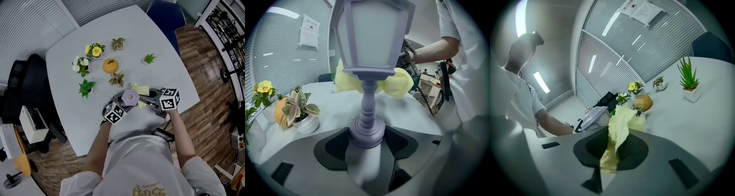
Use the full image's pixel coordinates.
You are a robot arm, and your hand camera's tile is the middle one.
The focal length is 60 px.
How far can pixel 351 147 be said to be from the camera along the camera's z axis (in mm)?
80

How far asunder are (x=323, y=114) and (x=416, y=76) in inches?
11.50

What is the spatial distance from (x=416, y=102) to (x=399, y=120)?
0.17m

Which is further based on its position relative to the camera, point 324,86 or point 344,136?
point 324,86

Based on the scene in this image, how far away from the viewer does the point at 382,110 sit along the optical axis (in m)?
0.17

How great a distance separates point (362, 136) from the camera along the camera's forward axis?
2.92 inches

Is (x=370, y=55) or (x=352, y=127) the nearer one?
(x=370, y=55)

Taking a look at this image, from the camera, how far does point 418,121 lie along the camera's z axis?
0.12 metres

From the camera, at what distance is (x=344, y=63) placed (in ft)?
0.15

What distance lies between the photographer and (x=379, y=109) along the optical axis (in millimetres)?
175

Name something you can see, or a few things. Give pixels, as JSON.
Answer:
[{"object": "lilac lamp", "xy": [371, 38]}, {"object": "paper notice", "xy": [309, 32]}]

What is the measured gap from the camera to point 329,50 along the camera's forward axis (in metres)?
1.33

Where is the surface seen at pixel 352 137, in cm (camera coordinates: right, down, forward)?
(-2.4, 6.4, 8.2)

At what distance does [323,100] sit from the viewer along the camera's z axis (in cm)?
21.2

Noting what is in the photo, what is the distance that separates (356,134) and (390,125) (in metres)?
0.09

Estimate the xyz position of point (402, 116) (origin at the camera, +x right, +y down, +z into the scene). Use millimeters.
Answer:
(102, 51, 151)

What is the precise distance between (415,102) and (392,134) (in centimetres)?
23.7

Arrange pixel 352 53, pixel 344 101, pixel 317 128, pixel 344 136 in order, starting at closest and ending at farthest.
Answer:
pixel 352 53 → pixel 344 136 → pixel 317 128 → pixel 344 101
